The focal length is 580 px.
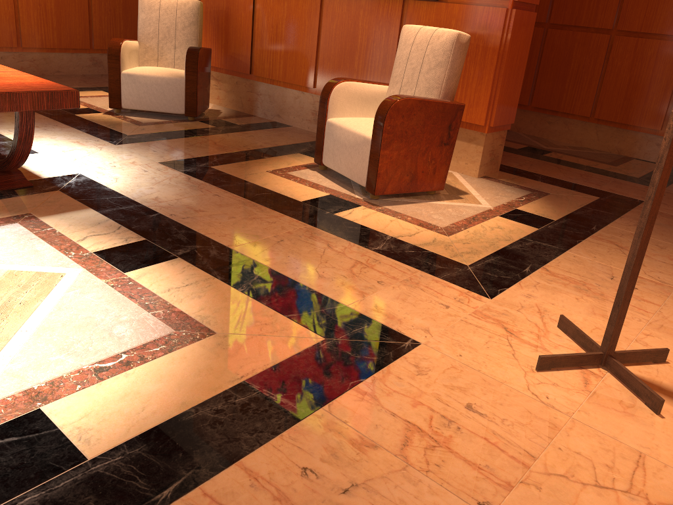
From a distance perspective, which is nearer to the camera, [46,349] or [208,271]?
[46,349]

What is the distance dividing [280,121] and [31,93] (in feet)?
9.41

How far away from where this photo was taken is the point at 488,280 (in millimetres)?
2467

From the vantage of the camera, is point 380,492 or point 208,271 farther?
point 208,271

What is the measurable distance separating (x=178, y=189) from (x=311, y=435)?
2046 millimetres

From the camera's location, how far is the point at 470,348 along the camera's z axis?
1935mm

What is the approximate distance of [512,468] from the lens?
1.43m

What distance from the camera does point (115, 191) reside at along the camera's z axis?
3.05 meters

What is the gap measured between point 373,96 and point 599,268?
5.88 ft

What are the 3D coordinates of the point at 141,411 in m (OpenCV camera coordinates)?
(-0.50, 0.46, 1.48)

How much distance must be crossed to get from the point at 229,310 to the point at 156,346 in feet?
1.01

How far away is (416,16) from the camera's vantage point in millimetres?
4117

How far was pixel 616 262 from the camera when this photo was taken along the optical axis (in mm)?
2828

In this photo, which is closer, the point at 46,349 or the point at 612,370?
the point at 46,349

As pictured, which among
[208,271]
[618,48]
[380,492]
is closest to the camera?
[380,492]

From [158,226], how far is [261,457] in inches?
60.4

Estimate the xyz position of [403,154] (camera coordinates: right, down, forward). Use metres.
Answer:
(0.38, -0.43, 3.31)

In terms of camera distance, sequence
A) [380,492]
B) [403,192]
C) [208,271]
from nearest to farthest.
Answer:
1. [380,492]
2. [208,271]
3. [403,192]

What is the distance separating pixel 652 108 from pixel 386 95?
9.37ft

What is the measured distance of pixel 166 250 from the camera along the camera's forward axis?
242cm

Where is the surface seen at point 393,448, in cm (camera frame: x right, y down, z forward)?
(14, 55, 145)

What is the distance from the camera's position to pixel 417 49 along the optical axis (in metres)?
3.55

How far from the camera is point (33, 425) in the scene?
140 cm
